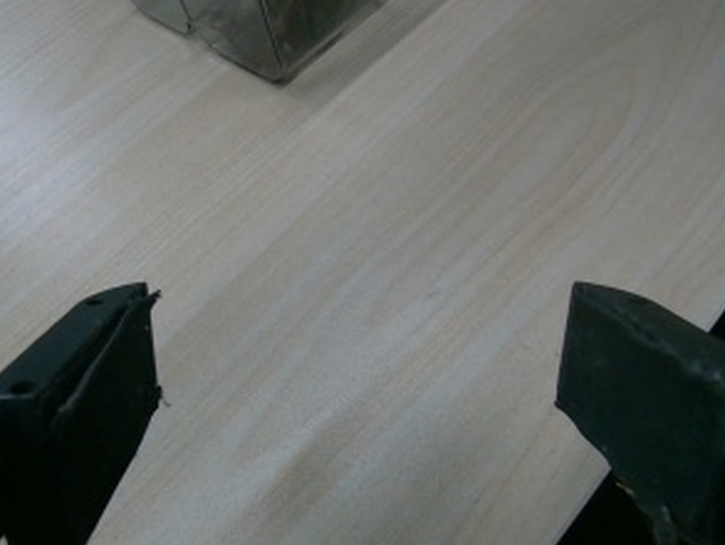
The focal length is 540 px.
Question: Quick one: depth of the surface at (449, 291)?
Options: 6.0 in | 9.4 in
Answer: 6.0 in

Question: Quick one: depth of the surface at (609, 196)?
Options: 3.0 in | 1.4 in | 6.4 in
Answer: 6.4 in

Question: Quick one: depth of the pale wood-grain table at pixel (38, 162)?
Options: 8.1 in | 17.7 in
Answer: 8.1 in

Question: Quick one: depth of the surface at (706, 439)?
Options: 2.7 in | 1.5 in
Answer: 2.7 in

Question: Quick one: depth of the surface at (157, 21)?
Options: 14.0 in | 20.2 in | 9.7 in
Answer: 9.7 in

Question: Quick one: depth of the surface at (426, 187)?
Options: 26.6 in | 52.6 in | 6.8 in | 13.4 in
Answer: 6.8 in

